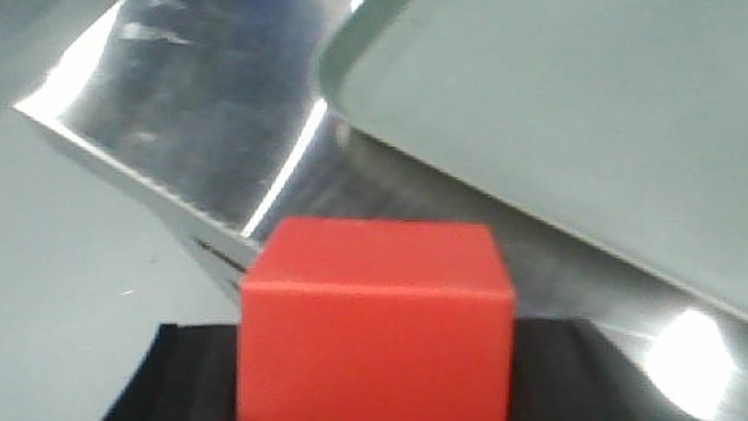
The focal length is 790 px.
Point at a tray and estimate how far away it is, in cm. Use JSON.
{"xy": [624, 37], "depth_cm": 33.1}
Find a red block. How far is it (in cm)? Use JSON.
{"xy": [377, 330], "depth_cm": 9.2}
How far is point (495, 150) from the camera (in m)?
0.313
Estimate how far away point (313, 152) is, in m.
0.333
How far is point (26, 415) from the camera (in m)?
1.116
